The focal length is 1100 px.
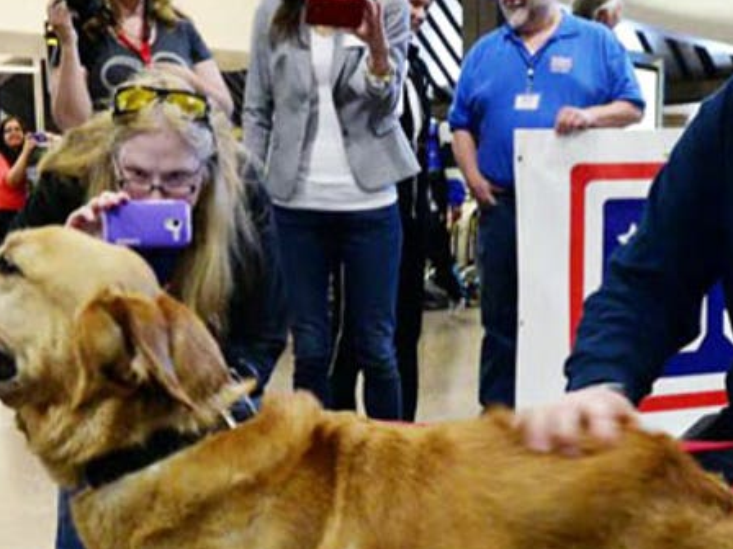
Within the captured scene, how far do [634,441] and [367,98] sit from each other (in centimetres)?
216

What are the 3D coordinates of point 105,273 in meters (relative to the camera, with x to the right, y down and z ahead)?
(-0.43, 0.00, 1.88)

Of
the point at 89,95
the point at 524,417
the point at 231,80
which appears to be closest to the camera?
the point at 524,417

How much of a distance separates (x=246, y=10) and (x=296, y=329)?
1171 cm

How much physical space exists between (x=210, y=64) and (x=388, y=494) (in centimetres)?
222

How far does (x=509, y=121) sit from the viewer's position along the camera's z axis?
417 centimetres

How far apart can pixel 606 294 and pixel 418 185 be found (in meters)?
3.14

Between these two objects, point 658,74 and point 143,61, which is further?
point 658,74

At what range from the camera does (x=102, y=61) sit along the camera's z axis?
325 centimetres

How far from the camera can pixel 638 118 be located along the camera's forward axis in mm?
4157

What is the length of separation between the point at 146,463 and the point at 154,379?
0.42ft

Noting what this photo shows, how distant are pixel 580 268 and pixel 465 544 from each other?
1.90 m

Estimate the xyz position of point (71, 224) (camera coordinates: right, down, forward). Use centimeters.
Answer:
(-61, -10, 235)

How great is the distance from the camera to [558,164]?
3270 mm

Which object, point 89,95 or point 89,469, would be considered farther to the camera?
point 89,95

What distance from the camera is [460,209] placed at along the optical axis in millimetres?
12022

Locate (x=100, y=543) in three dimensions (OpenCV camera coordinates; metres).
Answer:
(-0.40, 0.41, 1.72)

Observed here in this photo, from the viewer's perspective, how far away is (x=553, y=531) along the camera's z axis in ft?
4.68

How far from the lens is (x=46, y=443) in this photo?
1.80 meters

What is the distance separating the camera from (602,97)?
411 centimetres

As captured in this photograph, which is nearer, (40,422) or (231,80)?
(40,422)

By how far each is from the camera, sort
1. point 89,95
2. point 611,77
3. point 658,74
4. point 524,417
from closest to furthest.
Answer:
point 524,417 < point 89,95 < point 611,77 < point 658,74

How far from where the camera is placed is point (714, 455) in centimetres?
163
